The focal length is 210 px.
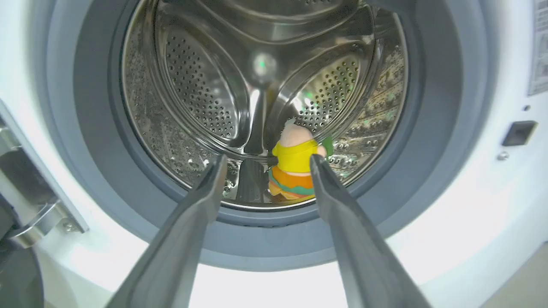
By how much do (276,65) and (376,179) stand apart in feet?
1.197

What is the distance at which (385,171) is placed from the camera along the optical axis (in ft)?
0.790

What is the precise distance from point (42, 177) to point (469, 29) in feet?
1.101

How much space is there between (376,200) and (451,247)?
98 millimetres

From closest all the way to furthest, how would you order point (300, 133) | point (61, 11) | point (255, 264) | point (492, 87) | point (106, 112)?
point (61, 11), point (492, 87), point (106, 112), point (255, 264), point (300, 133)

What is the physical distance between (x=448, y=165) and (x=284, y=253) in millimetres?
189

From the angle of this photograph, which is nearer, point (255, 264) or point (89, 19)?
point (89, 19)

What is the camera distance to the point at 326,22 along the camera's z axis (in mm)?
457

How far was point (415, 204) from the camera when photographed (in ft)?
0.641

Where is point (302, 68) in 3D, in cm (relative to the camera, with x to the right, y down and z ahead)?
(7.8, -19.8, 51.1)

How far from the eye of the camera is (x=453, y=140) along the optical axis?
16.0 cm

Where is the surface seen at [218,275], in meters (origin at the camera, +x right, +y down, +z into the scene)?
(-0.065, 0.157, 0.257)

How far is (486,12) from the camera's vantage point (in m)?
0.114

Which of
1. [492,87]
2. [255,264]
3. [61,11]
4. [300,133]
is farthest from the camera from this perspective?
[300,133]

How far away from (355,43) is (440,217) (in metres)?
0.419

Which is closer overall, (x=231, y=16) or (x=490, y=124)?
(x=490, y=124)

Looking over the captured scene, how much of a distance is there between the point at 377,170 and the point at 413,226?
6.9cm

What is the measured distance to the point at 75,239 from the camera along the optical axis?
0.704 ft

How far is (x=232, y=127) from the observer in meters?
0.581

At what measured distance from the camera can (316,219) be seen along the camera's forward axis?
0.276 meters

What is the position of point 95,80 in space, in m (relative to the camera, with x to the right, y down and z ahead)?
(-0.144, -0.057, 0.167)

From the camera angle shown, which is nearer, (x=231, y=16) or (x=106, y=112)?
(x=106, y=112)

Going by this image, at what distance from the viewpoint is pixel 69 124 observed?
0.490ft
